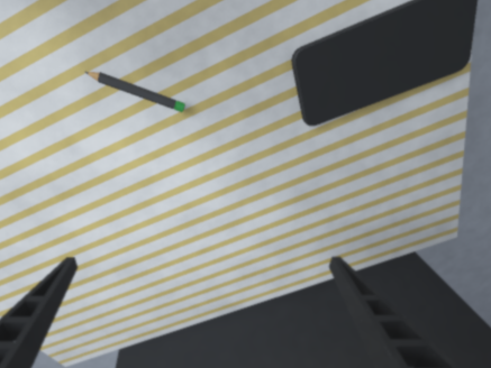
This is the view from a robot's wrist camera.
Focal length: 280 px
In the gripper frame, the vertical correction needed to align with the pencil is 1.2 inches up.
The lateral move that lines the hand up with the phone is 6.5 inches to the right.
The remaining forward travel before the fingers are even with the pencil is 7.3 inches.
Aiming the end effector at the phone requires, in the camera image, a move up.
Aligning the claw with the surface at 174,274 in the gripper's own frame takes 1.7 inches to the left and 8.7 inches down.
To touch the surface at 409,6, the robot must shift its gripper 6.8 inches to the right, 3.8 inches up and 7.8 inches forward.
